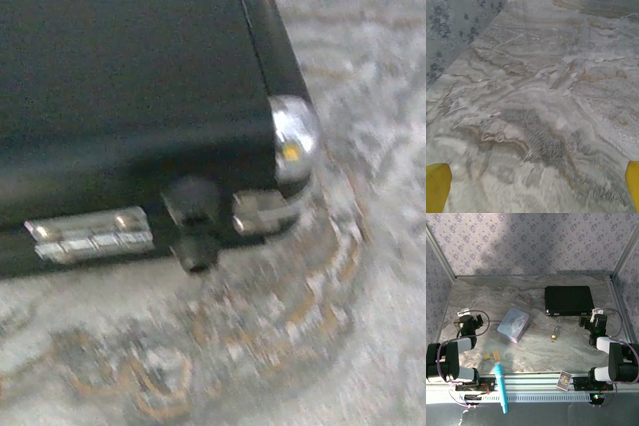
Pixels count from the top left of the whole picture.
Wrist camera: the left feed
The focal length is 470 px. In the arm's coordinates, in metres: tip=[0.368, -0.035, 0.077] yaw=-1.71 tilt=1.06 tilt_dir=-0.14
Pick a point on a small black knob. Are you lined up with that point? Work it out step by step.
Small black knob: at (192, 223)
Going straight down, the gripper lands at: (227, 417)
Error right in the picture ≈ -0.008 m
Error up in the picture ≈ 0.039 m
Picture right, in the arm's axes = (cos(yaw), sin(yaw)) = (cos(-1.71), sin(-1.71)) = (-0.139, -0.990)
Picture up, in the arm's axes = (-sin(yaw), cos(yaw)) = (0.990, -0.139)
Move = error right × picture right + error up × picture up = -0.008 × (-0.139, -0.990) + 0.039 × (0.990, -0.139) = (0.040, 0.002) m
New position = tip + move = (0.368, -0.035) + (0.040, 0.002) = (0.408, -0.033) m
Distance to move = √(0.040² + 0.002²) = 0.040 m
Lined up (within 0.02 m)? 0.040 ≥ 0.02, so no
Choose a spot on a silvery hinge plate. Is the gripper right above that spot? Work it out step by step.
Silvery hinge plate: at (89, 233)
Going straight down, the gripper lands at: (227, 417)
Error right in the picture ≈ -0.036 m
Error up in the picture ≈ 0.038 m
Picture right, in the arm's axes = (cos(yaw), sin(yaw)) = (cos(-1.71), sin(-1.71)) = (-0.139, -0.990)
Picture up, in the arm's axes = (-sin(yaw), cos(yaw)) = (0.990, -0.139)
Move = error right × picture right + error up × picture up = -0.036 × (-0.139, -0.990) + 0.038 × (0.990, -0.139) = (0.043, 0.030) m
New position = tip + move = (0.368, -0.035) + (0.043, 0.030) = (0.411, -0.005) m
Distance to move = √(0.043² + 0.030²) = 0.052 m
Lined up (within 0.02 m)? 0.052 ≥ 0.02, so no
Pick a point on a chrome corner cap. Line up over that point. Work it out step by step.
Chrome corner cap: at (294, 127)
Going straight down, the gripper lands at: (227, 417)
Error right in the picture ≈ 0.019 m
Error up in the picture ≈ 0.057 m
Picture right, in the arm's axes = (cos(yaw), sin(yaw)) = (cos(-1.71), sin(-1.71)) = (-0.139, -0.990)
Picture up, in the arm's axes = (-sin(yaw), cos(yaw)) = (0.990, -0.139)
Move = error right × picture right + error up × picture up = 0.019 × (-0.139, -0.990) + 0.057 × (0.990, -0.139) = (0.054, -0.027) m
New position = tip + move = (0.368, -0.035) + (0.054, -0.027) = (0.422, -0.062) m
Distance to move = √(0.054² + (-0.027)²) = 0.060 m
Lined up before the move (within 0.02 m)? 0.060 ≥ 0.02, so no
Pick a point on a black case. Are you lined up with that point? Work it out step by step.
Black case: at (38, 43)
Going straight down, the gripper lands at: (227, 417)
Error right in the picture ≈ -0.052 m
Error up in the picture ≈ 0.087 m
Picture right, in the arm's axes = (cos(yaw), sin(yaw)) = (cos(-1.71), sin(-1.71)) = (-0.139, -0.990)
Picture up, in the arm's axes = (-sin(yaw), cos(yaw)) = (0.990, -0.139)
Move = error right × picture right + error up × picture up = -0.052 × (-0.139, -0.990) + 0.087 × (0.990, -0.139) = (0.093, 0.039) m
New position = tip + move = (0.368, -0.035) + (0.093, 0.039) = (0.461, 0.004) m
Distance to move = √(0.093² + 0.039²) = 0.101 m
Lined up (within 0.02 m)? 0.101 ≥ 0.02, so no
